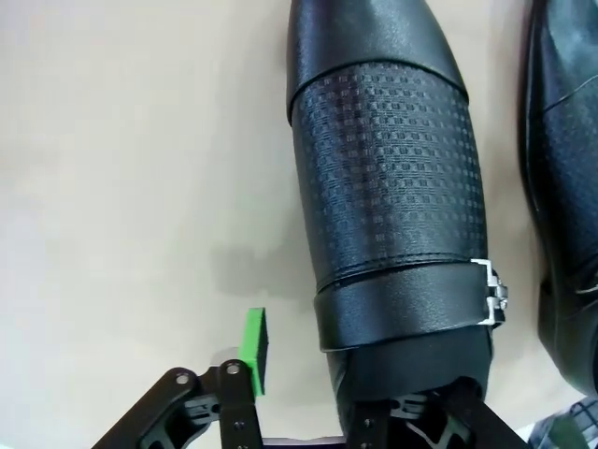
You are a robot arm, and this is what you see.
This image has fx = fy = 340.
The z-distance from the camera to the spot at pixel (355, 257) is 4 in.
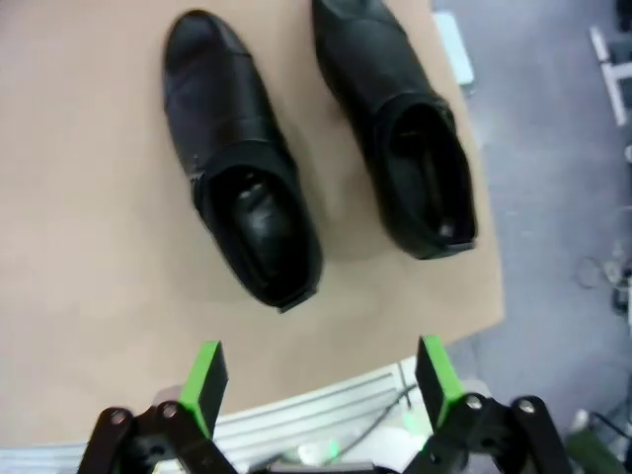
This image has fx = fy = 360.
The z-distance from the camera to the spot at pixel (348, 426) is 21 in.
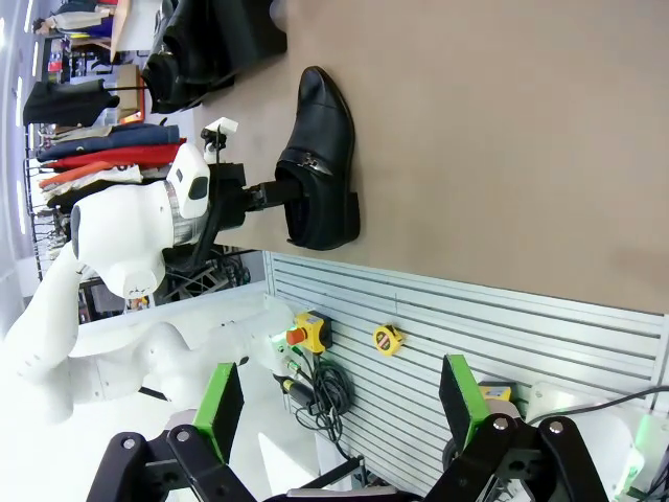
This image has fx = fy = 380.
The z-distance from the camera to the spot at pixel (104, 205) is 15 in.
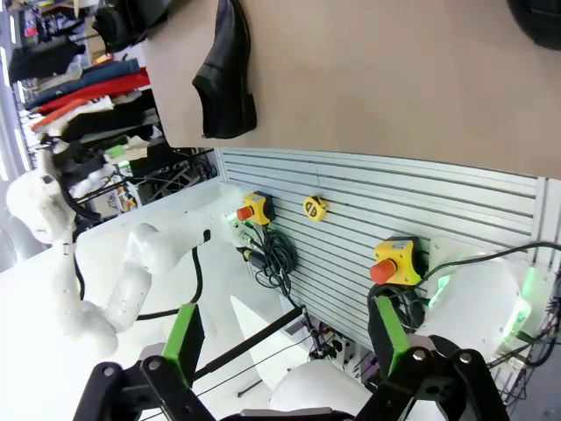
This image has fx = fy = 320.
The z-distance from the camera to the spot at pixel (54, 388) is 47 in.
